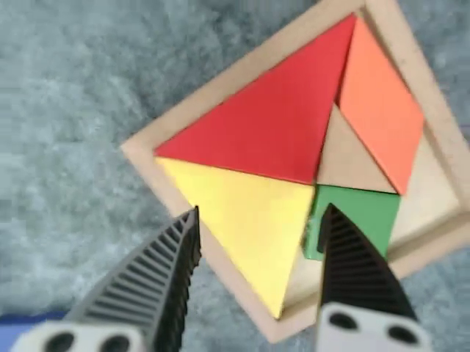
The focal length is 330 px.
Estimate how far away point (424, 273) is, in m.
0.152
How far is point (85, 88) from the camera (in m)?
0.125
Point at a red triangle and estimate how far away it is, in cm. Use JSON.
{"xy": [272, 125], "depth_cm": 12.6}
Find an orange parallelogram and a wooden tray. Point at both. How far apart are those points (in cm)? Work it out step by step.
Orange parallelogram: at (379, 110), depth ~ 12.4 cm
Wooden tray: at (136, 148), depth ~ 12.8 cm
Difference across the image ~ 9.2 cm
Depth difference = 12.8 - 12.4 = 0.4 cm
Distance = sqrt(difference across the image**2 + depth difference**2) = sqrt(9.2**2 + 0.4**2) = 9.2 cm
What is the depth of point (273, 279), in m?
0.150
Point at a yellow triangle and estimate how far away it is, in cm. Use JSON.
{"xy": [243, 217], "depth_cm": 14.0}
